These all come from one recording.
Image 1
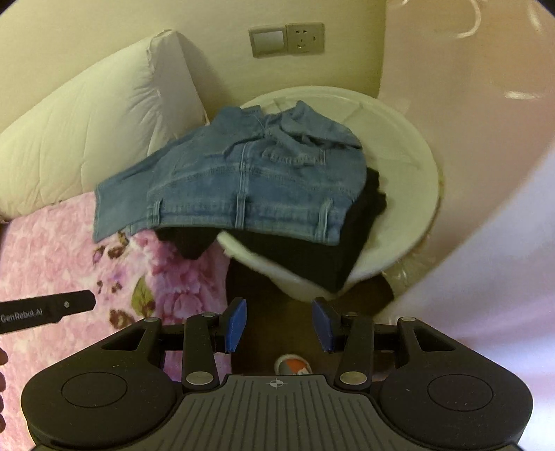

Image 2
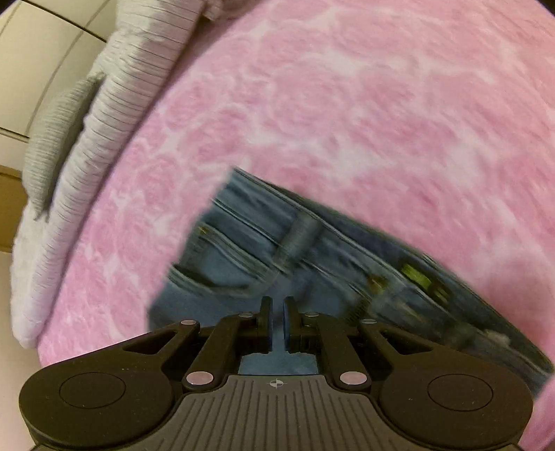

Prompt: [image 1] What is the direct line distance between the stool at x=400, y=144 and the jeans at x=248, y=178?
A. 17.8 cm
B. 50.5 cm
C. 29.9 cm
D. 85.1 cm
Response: C

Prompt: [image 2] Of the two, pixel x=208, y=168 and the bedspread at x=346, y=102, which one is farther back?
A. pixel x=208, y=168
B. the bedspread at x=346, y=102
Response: A

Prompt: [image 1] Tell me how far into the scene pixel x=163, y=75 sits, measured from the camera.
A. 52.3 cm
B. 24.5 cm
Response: A

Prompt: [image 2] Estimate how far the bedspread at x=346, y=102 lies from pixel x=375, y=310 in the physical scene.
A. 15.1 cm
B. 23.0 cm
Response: B

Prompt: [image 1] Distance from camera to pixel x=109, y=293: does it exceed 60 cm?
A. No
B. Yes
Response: A

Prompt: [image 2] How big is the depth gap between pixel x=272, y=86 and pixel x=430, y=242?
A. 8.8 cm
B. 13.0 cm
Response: B

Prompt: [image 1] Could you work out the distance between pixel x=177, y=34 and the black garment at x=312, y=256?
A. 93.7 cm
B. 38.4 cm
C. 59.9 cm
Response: C

